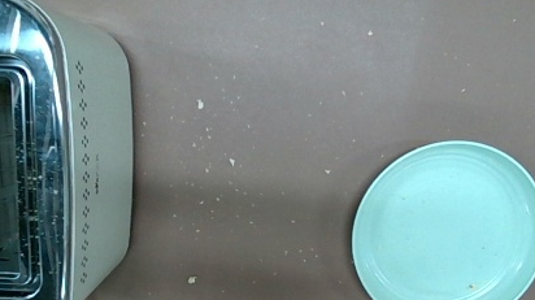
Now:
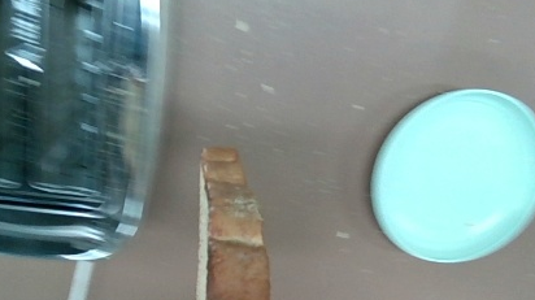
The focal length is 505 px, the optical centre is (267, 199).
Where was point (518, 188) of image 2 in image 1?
[521, 243]
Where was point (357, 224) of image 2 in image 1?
[345, 293]
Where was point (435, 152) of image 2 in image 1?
[418, 211]
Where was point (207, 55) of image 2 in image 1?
[169, 135]
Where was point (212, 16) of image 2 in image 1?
[170, 98]
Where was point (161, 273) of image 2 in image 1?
out of view
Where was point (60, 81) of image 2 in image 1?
out of view
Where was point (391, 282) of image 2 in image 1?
out of view
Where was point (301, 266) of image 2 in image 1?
out of view
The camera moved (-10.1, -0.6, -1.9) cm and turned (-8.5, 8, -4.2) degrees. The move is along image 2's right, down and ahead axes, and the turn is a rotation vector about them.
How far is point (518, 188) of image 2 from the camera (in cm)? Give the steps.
Match in image 1: (521, 243)
Lens distortion: small
Without the rotation = (521, 243) rotated by (8.5, -8, 4.2) degrees = (436, 182)
Shift in x = 436 − 518 = -82 px
Pixels from centre = 436 − 267 = 169 px
Depth = (focal length × move right − pixels from centre × move ahead) ÷ shift = (505 × (-10.1) − 169 × (-1.9)) ÷ (-82) = (-5100.5 − (-321.1)) ÷ (-82) = -4779.4 ÷ (-82) = 58.3 cm
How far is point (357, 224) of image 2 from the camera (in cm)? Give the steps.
Match in image 1: (345, 293)
Lens distortion: small
Without the rotation = (345, 293) rotated by (8.5, -8, 4.2) degrees = (269, 219)
Shift in x = 269 − 357 = -88 px
Pixels from centre = 269 − 267 = 2 px
Depth = (focal length × move right − pixels from centre × move ahead) ÷ shift = (505 × (-10.1) − 2 × (-1.9)) ÷ (-88) = (-5100.5 − (-3.8)) ÷ (-88) = -5096.7 ÷ (-88) = 57.9 cm
